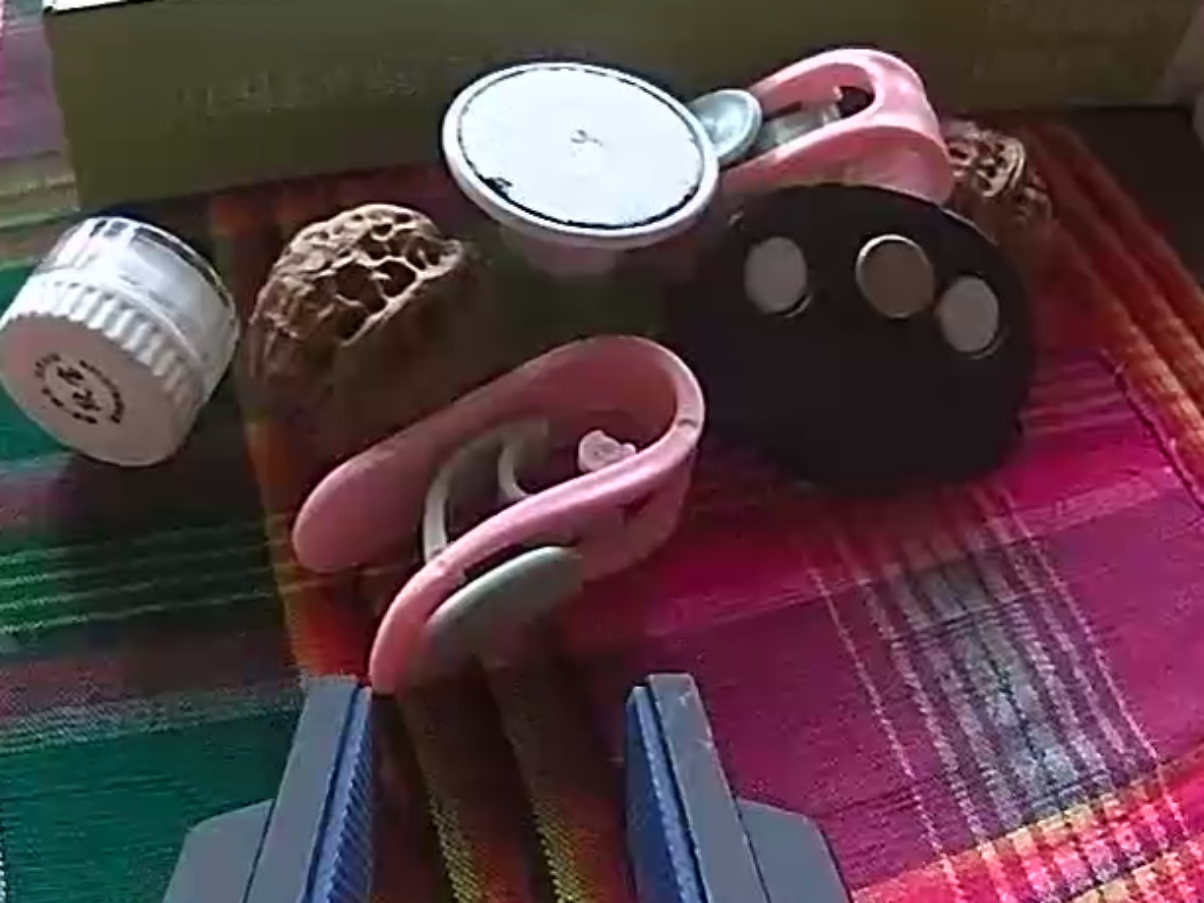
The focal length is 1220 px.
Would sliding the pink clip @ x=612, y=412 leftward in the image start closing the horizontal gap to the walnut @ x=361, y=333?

yes

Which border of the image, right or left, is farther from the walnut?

right

